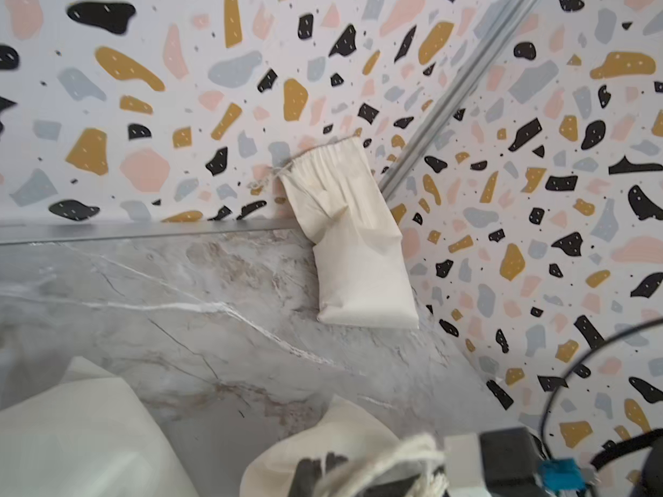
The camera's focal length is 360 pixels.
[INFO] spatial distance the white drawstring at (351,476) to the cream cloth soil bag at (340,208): 522 millimeters
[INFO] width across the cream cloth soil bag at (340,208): 140 millimeters
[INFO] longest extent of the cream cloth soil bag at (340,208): 274 millimeters
